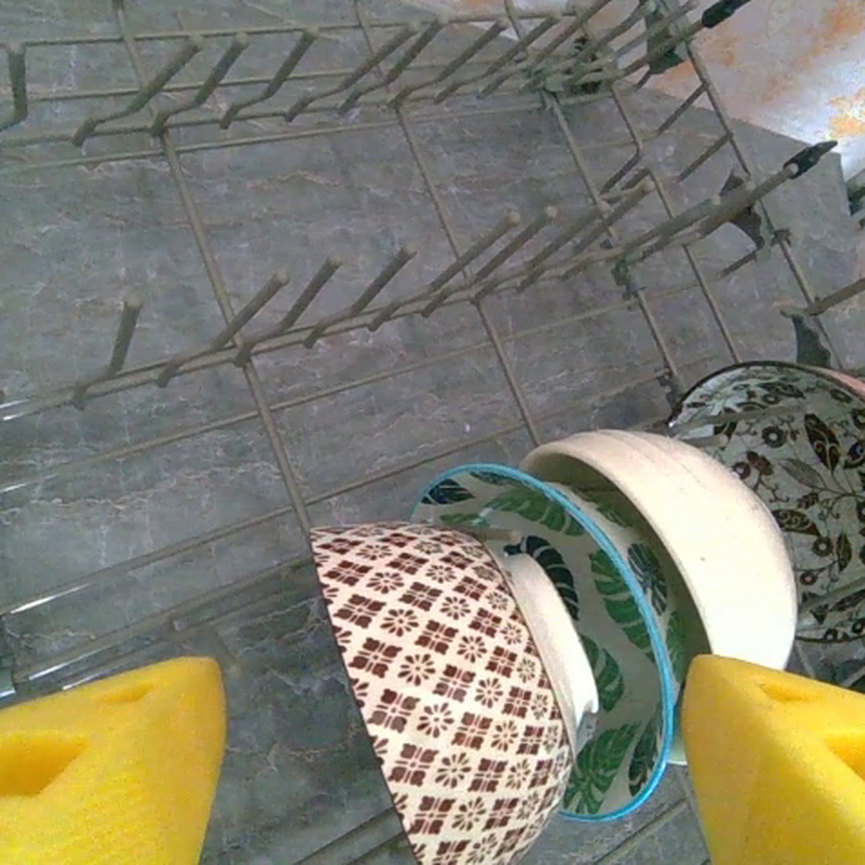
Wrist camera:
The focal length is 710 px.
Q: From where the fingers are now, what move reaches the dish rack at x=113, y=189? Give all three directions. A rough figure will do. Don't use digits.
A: Left by six inches / up by one inch / forward by ten inches
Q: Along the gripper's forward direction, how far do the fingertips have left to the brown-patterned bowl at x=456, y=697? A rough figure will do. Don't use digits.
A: Two inches
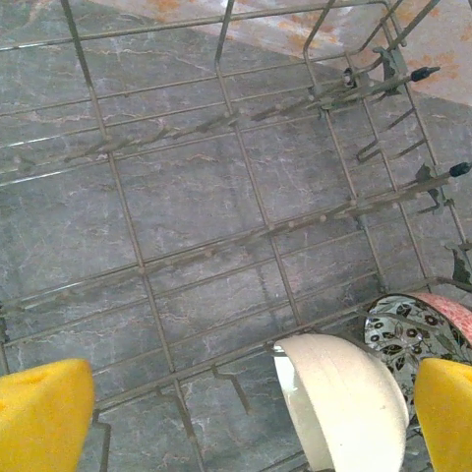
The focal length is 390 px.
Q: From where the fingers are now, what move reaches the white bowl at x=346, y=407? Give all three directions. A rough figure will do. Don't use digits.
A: Right by two inches / down by four inches / forward by three inches
